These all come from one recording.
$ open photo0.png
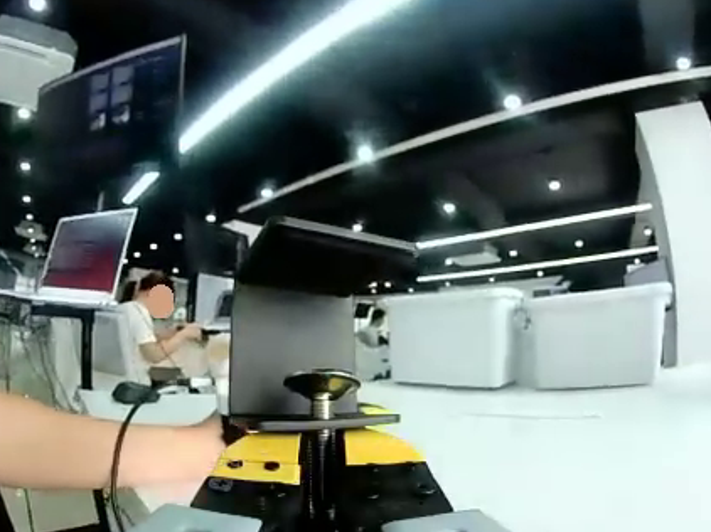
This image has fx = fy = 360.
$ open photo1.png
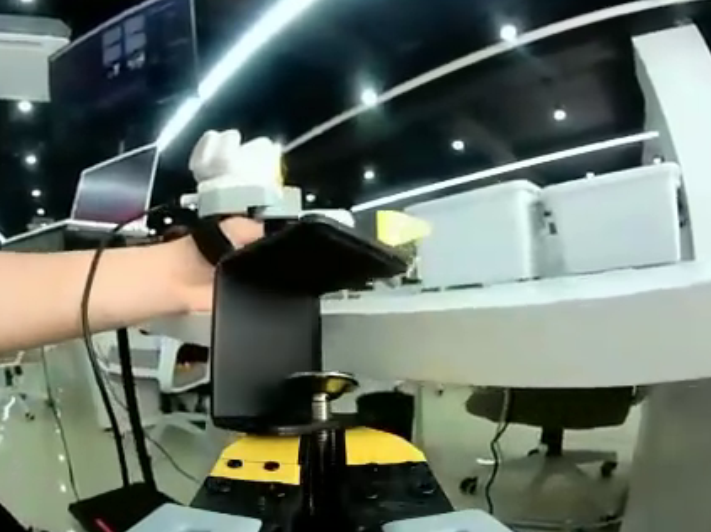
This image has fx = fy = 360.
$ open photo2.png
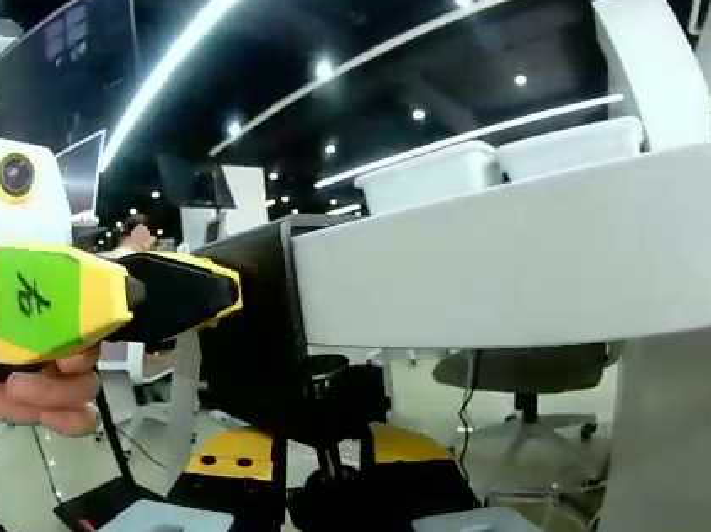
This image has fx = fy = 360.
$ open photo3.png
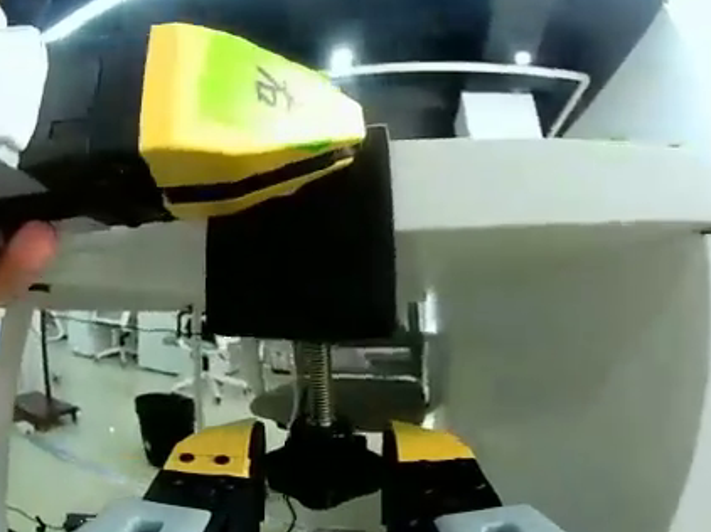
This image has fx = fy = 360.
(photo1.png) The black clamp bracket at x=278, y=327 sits 0.13 m from the camera.
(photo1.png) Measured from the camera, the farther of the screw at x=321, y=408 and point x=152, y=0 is point x=152, y=0.
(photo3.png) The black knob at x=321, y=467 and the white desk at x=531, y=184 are 0.10 m apart.
